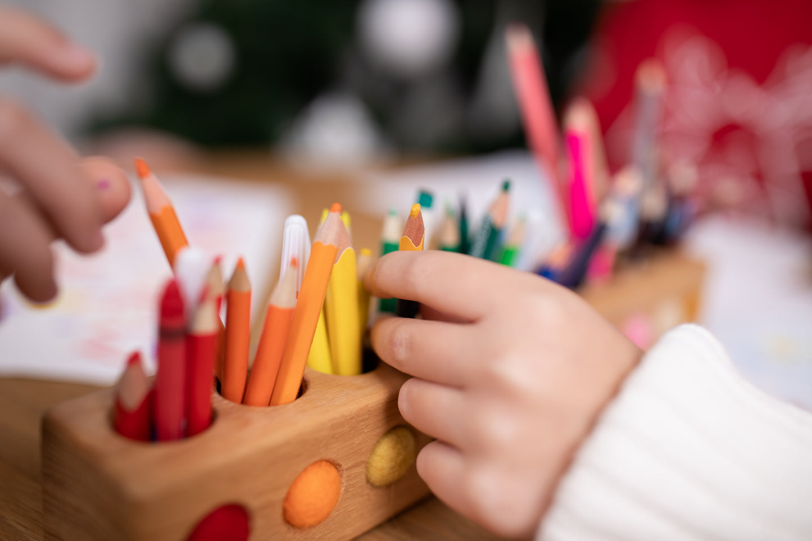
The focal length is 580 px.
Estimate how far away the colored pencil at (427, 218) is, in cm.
27.0
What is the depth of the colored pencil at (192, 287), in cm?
17.8
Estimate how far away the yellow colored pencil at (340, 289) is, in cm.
24.6
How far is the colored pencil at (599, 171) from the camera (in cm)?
45.2
